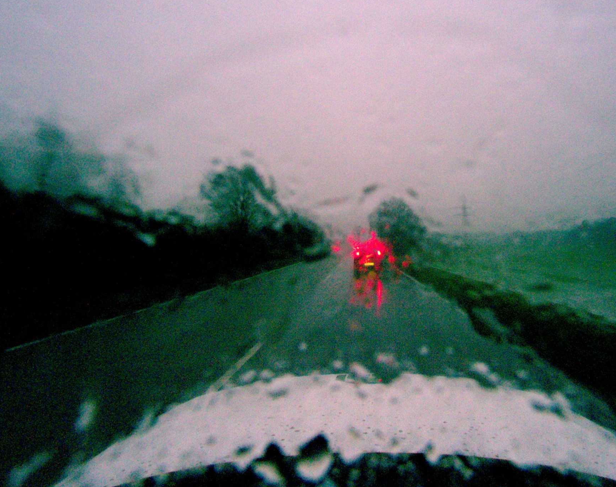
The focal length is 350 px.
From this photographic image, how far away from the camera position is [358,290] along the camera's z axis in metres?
18.0

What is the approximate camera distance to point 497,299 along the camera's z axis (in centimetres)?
874

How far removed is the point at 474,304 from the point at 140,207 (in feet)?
55.5

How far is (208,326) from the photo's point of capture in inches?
279

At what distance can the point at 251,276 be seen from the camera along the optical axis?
18104mm

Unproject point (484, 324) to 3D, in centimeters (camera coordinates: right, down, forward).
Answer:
(328, 149, 599)

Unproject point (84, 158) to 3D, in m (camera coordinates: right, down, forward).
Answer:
(-9.04, -3.48, 15.89)

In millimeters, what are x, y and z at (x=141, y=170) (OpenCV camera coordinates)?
(-7682, -3389, 17824)

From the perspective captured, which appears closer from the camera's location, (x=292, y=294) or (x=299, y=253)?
(x=292, y=294)

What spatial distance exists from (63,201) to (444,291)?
15.7 meters

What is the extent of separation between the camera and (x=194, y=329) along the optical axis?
6869mm

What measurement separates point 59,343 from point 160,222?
17076 mm

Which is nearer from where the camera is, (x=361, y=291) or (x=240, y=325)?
(x=240, y=325)

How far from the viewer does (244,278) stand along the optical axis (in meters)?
16.9

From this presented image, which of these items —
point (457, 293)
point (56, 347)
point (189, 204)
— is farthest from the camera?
point (189, 204)

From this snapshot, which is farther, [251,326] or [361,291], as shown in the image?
[361,291]

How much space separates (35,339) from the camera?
22.0 feet

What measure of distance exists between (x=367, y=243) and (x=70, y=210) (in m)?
13.1

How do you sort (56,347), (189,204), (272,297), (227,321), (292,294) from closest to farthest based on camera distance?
(56,347) → (227,321) → (272,297) → (292,294) → (189,204)

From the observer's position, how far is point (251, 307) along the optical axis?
8.80 meters

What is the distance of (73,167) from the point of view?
51.4 feet

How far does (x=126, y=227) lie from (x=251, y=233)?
709 inches

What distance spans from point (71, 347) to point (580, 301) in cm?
2804
